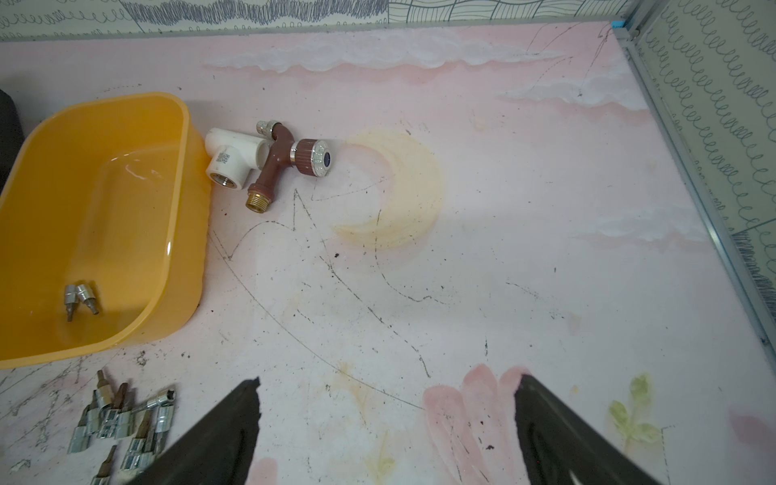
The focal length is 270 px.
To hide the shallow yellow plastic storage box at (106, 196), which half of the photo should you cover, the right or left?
left
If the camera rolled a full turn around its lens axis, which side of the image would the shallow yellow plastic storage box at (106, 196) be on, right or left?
left
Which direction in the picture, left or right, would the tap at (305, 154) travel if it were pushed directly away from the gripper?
left
